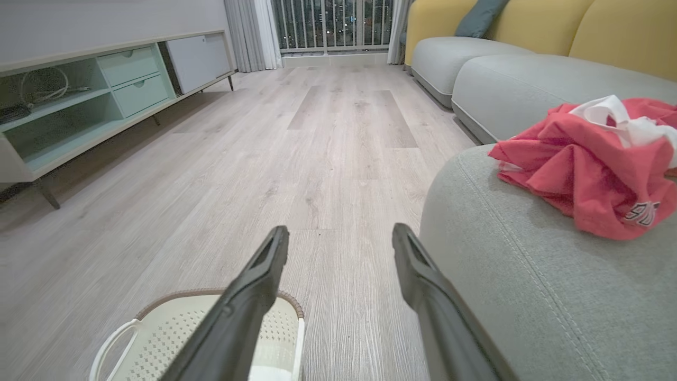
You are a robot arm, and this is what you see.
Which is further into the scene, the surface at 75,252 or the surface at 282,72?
surface at 282,72
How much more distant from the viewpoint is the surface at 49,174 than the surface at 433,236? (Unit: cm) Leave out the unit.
78.9
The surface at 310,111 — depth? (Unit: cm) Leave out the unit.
196.6
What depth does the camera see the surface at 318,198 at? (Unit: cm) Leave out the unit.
100.4
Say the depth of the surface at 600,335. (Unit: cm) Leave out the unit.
20.0
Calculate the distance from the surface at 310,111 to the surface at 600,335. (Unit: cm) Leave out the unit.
194.5
